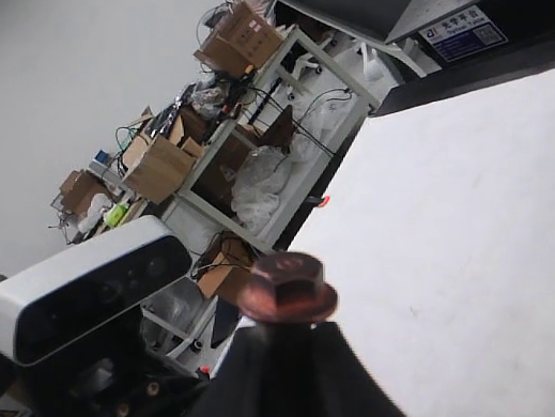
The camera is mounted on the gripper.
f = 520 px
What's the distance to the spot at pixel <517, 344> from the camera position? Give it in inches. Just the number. 14.3
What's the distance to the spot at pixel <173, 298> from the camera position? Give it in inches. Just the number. 113.2
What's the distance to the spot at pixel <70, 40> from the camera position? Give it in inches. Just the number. 135.6
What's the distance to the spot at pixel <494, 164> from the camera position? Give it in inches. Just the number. 20.0
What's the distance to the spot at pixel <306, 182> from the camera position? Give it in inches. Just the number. 97.1
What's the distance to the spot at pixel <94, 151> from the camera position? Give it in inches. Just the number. 139.7
